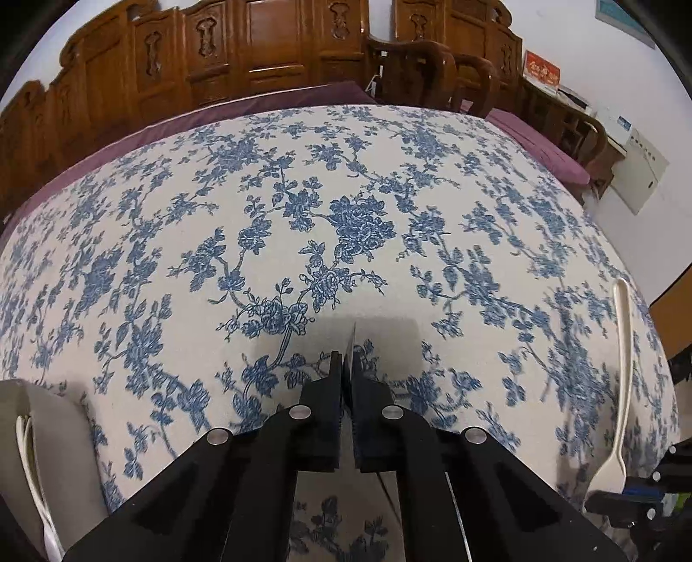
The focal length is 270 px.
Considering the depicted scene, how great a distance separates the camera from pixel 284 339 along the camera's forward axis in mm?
142

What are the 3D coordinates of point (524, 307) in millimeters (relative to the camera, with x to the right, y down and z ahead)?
(131, 9, 162)

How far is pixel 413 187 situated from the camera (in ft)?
0.74

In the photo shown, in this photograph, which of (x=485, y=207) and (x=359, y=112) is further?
(x=359, y=112)

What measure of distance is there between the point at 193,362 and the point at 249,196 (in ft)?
0.47

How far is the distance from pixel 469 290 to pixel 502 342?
4.2 cm

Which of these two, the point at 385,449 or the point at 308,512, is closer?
the point at 385,449

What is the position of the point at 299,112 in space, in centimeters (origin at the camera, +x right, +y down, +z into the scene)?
(-6.7, -26.8, 32.2)

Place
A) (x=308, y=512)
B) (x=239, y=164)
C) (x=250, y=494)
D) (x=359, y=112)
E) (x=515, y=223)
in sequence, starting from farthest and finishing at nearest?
(x=359, y=112) → (x=239, y=164) → (x=515, y=223) → (x=308, y=512) → (x=250, y=494)

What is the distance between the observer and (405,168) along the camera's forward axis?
24.3 cm

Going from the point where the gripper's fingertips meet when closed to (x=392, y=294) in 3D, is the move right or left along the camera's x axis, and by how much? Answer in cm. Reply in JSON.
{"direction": "right", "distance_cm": 2.9}

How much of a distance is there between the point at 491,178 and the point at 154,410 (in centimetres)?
37.1

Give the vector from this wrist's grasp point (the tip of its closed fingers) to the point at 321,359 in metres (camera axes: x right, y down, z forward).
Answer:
(-0.013, 0.000, 0.007)

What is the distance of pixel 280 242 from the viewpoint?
17.9cm

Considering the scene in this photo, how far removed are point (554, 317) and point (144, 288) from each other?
30.8 centimetres

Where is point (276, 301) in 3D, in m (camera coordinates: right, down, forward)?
(-0.041, 0.005, 0.154)

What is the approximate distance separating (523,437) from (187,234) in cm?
27.3

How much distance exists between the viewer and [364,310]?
0.507ft

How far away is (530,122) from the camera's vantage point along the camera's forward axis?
831 mm

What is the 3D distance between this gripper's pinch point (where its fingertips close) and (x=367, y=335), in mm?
24

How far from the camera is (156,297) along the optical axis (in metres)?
0.15

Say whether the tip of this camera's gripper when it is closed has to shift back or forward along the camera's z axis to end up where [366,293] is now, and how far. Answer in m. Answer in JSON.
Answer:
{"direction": "forward", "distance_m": 0.030}

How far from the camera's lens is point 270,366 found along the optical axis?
13.3 centimetres

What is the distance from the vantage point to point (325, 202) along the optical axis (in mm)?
205

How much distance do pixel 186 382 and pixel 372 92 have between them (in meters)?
0.95

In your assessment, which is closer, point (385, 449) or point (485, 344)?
point (385, 449)

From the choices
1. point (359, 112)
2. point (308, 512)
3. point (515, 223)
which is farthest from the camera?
point (359, 112)
